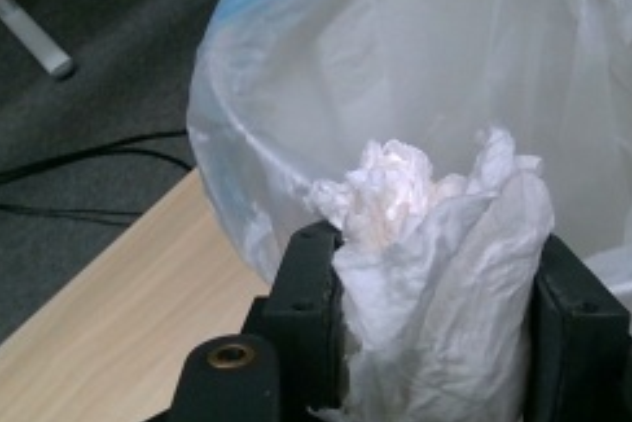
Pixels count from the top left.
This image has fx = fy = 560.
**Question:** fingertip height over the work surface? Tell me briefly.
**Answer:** The tips are 285mm up.

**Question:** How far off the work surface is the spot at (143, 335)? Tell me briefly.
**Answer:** It's 0mm up.

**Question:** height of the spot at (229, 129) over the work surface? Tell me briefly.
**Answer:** It's 242mm up.

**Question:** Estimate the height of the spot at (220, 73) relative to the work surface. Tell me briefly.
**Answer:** It's 241mm up.

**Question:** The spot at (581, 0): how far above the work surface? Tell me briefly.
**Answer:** Its height is 203mm.

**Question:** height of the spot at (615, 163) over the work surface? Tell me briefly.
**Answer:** It's 123mm up.

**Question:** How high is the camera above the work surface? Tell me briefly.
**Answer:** The camera is at 389mm.

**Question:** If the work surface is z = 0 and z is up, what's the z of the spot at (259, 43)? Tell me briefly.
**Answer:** It's 236mm up.

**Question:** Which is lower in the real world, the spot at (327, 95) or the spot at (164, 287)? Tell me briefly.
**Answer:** The spot at (164, 287) is lower.

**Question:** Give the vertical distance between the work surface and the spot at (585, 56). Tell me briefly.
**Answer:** It's 179mm up.

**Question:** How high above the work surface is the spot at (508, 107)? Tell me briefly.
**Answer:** Its height is 128mm.

